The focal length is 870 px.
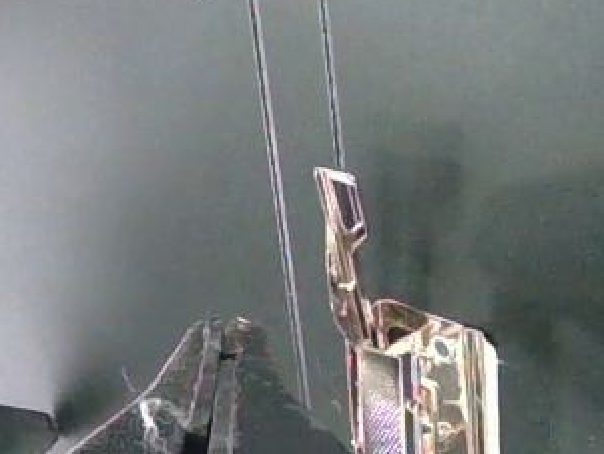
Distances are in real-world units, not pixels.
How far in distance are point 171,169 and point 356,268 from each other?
0.063m

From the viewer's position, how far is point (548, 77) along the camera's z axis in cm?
13.5

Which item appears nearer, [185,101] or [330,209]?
[330,209]

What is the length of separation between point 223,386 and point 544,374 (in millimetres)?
71

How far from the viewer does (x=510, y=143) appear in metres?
0.144

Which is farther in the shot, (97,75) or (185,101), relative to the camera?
(97,75)

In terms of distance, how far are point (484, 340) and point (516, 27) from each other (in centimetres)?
5.7

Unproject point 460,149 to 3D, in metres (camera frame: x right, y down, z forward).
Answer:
(0.027, -0.013, 0.151)

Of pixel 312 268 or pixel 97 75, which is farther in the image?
pixel 97 75

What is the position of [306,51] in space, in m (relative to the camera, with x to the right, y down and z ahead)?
(0.001, -0.034, 0.170)

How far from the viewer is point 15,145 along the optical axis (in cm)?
27.9

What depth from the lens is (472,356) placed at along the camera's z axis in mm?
162

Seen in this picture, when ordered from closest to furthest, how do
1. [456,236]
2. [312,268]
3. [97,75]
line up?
[456,236] < [312,268] < [97,75]

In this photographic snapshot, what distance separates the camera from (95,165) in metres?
0.245

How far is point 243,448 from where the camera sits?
0.282ft

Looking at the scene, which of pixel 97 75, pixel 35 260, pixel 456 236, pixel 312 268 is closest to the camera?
pixel 456 236

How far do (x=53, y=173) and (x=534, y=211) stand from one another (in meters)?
0.169

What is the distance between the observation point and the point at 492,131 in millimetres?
145

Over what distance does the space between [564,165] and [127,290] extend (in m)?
0.152

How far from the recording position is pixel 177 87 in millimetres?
204

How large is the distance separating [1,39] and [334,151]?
0.139 metres

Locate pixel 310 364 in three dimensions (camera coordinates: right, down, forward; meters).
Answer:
(0.002, 0.032, 0.203)

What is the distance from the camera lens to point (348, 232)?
16.9cm
